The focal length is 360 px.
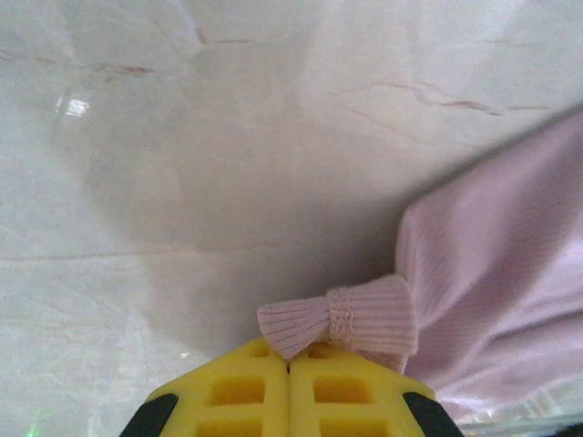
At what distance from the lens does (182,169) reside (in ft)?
0.263

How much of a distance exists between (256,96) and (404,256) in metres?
0.063

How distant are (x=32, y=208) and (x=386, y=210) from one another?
0.088m

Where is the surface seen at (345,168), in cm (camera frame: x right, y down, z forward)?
(1.5, -1.3, 8.9)

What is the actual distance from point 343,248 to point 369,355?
33 millimetres

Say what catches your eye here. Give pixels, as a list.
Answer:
- little ribbed band (351, 318)

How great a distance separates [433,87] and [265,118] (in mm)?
37

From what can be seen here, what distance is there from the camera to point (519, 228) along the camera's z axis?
10.3 centimetres

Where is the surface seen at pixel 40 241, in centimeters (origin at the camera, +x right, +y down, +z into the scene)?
(-6.0, 0.5, 8.6)

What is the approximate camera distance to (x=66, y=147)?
72 millimetres

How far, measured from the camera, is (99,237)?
0.089 meters

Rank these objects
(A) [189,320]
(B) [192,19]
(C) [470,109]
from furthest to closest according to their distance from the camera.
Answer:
1. (A) [189,320]
2. (C) [470,109]
3. (B) [192,19]

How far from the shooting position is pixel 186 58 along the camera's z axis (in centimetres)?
6.5

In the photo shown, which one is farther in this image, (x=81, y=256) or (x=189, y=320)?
(x=189, y=320)

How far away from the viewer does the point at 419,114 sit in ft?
0.268

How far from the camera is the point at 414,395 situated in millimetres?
62

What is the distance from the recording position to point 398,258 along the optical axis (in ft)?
0.346

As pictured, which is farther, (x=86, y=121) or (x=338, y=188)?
(x=338, y=188)
